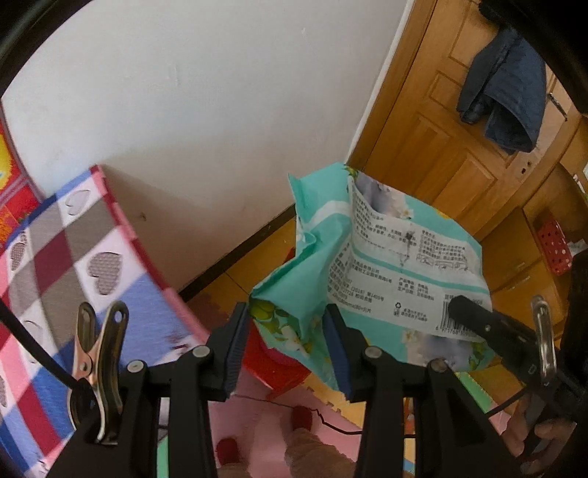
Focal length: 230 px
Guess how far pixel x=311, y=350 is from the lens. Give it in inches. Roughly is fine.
4 inches.
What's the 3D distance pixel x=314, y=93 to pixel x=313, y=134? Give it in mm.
203 millimetres.
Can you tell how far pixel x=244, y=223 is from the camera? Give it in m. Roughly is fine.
0.90 metres.
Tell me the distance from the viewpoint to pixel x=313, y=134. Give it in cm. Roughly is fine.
81 centimetres.
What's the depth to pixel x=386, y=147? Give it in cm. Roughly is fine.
109 centimetres.
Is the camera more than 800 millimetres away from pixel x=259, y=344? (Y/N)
N.
